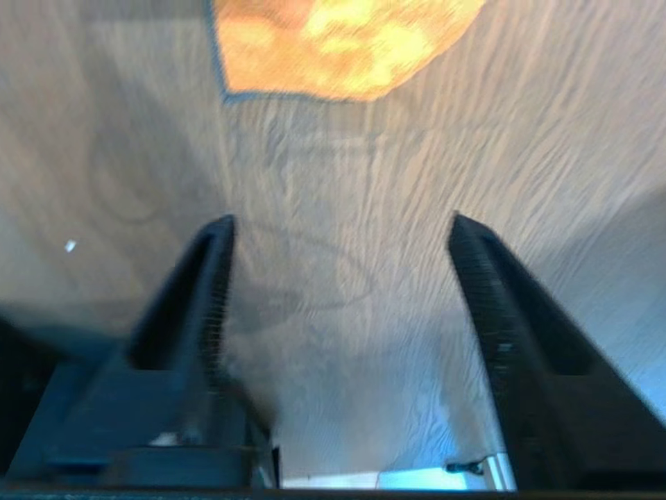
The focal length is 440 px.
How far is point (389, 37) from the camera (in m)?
0.24
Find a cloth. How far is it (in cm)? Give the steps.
Location: (343, 48)
Edges: (218, 50), (446, 50)
Size in pixels = 446 - 218 = 228 px
Real size ≈ 13.2 cm
Distance from the camera = focal length * real size / size in pixels = 440 * 13.2 / 228 = 25.5 cm
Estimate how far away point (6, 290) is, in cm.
40.9
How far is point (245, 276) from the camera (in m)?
0.42
